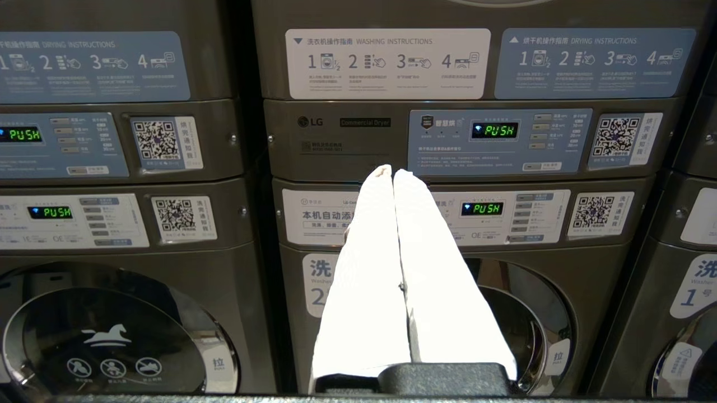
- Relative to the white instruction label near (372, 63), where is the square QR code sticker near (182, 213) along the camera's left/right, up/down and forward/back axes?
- 322 millimetres left, then 216 millimetres down, then 111 millimetres forward
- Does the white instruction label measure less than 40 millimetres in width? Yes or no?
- No
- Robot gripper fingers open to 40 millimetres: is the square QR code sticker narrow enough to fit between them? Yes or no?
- No
